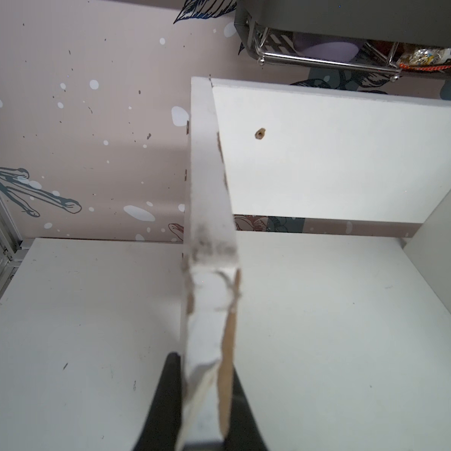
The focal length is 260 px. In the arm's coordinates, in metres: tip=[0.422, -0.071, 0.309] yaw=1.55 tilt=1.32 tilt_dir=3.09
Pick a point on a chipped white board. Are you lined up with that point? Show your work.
Chipped white board: pixel (362, 156)
Where the gripper would land, going straight down: (203, 366)
Gap right in the image: about 0.097 m
Gap up in the image: about 0.104 m
Image right, in the arm's axes = (cos(yaw), sin(yaw)) = (cos(1.55), sin(1.55)) = (0.021, 1.000)
Image up, in the arm's axes = (-sin(yaw), cos(yaw)) = (-1.000, 0.021)
Move = gap right * image right + gap up * image up = 0.097 * (0.021, 1.000) + 0.104 * (-1.000, 0.021) = (-0.102, 0.099) m
Goal = tip + move = (0.422, -0.071) + (-0.102, 0.099) = (0.320, 0.028) m
Distance to move = sqrt((-0.102)^2 + 0.099^2) = 0.142 m
Lined up (within 0.02 m)? 0.142 >= 0.02, so no
